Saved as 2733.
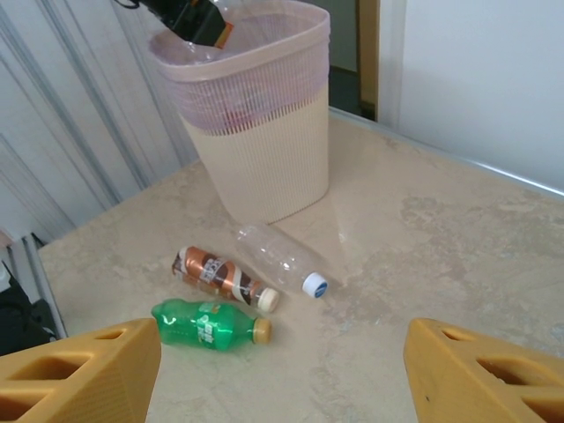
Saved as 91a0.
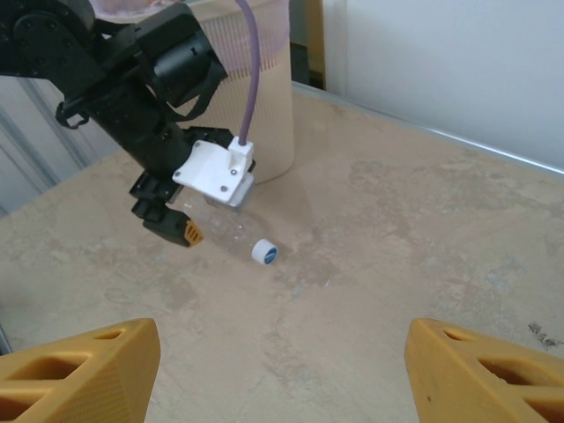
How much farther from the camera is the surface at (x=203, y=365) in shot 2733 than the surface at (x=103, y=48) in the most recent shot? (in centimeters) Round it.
17 centimeters

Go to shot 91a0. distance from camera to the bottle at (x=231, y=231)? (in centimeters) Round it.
55 centimeters

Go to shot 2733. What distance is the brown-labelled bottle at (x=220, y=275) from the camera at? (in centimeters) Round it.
49 centimeters

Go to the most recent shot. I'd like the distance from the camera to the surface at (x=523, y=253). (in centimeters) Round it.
45 centimeters

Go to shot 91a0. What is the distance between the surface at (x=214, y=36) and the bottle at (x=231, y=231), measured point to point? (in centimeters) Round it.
28 centimeters

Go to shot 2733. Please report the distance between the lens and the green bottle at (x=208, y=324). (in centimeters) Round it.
43 centimeters

